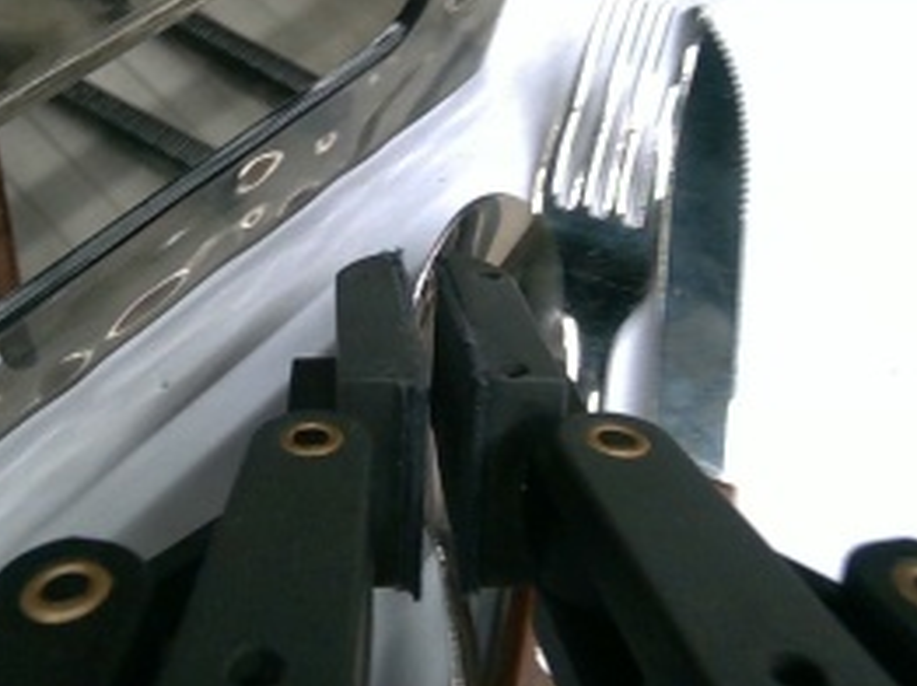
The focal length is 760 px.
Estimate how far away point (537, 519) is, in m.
0.075
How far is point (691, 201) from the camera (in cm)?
14.3
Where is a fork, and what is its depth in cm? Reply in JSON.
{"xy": [600, 190], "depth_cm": 14.3}
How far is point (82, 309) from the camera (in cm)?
10.4
